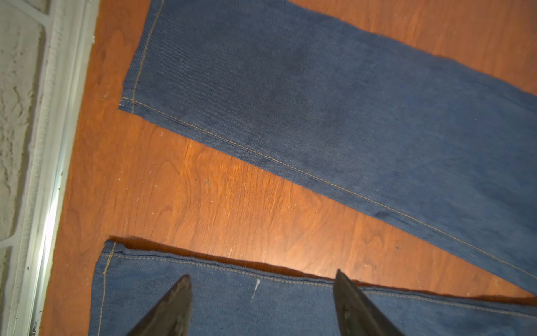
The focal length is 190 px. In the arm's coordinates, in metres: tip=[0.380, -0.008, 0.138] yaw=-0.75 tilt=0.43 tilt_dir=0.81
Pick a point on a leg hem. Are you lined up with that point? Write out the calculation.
Leg hem: pixel (105, 262)
Spot straight below the gripper: (261, 215)
Offset right in the image ~ -0.181 m
Offset up in the image ~ -0.049 m
Image right, in the arm's axes = (cos(yaw), sin(yaw)) = (cos(-0.75), sin(-0.75)) = (0.732, -0.682)
Image up, in the arm's axes = (-sin(yaw), cos(yaw)) = (0.682, 0.732)
Move = offset right * image right + offset up * image up = -0.181 * (0.732, -0.682) + (-0.049) * (0.682, 0.732) = (-0.166, 0.088) m
Target = tip + move = (0.380, -0.008) + (-0.166, 0.088) = (0.214, 0.080) m
Length of the move = sqrt((-0.166)**2 + 0.088**2) = 0.188 m
Lined up (within 0.02 m)? 0.188 >= 0.02, so no
